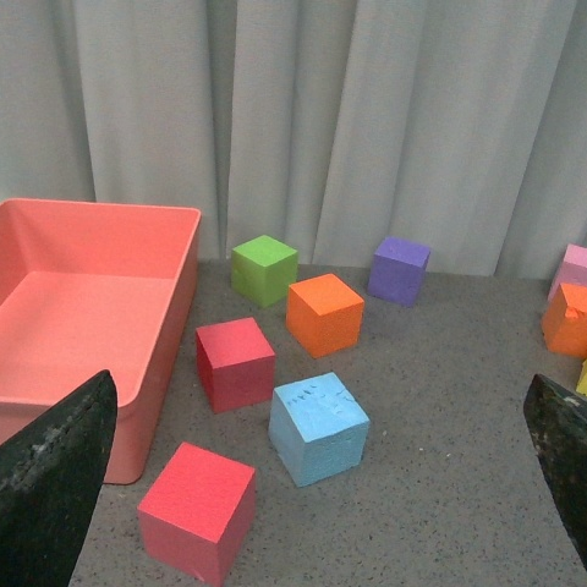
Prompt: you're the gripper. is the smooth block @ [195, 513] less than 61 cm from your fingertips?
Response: yep

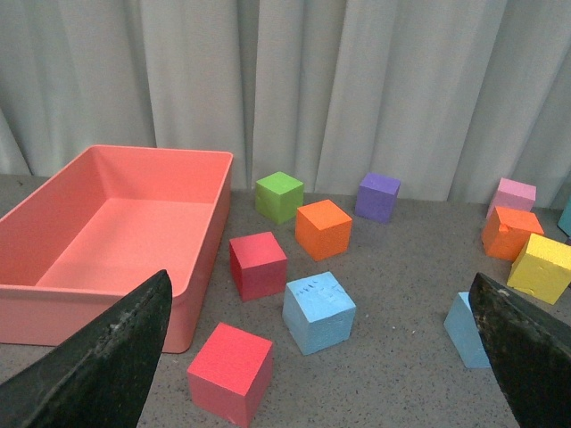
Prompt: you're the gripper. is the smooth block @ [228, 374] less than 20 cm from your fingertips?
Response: nope

